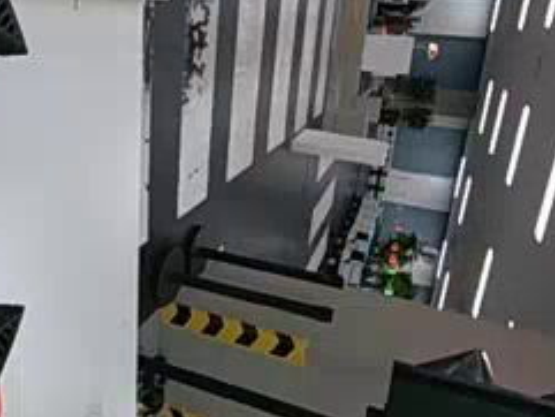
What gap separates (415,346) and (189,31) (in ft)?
6.511

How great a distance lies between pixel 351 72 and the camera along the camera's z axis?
7291mm

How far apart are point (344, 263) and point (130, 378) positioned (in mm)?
9031

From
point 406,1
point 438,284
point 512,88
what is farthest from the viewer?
point 438,284

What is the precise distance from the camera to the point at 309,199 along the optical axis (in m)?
6.824

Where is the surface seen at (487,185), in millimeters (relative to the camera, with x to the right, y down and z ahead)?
(3880, -458, 10088)

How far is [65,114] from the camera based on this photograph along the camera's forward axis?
19.78 inches

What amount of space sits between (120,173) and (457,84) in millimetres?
14224

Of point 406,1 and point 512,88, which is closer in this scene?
point 406,1

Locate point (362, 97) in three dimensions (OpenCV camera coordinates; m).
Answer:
(1.353, -1.819, 8.370)

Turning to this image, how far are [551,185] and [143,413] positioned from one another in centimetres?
521.4

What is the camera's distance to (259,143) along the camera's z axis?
12.973 feet

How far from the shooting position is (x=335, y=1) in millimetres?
5847

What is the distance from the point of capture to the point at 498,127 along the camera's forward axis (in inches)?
393.00

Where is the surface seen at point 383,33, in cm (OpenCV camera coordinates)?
(170.8, -289.5, 840.9)

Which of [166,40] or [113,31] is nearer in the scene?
[113,31]

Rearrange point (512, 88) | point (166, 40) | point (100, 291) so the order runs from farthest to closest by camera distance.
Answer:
point (512, 88)
point (166, 40)
point (100, 291)

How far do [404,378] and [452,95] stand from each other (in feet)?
43.192

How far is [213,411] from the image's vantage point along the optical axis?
278.8 cm

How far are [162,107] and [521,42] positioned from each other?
29.121 feet

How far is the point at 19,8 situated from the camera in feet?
1.341

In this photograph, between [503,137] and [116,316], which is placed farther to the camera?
[503,137]

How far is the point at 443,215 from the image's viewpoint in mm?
14530
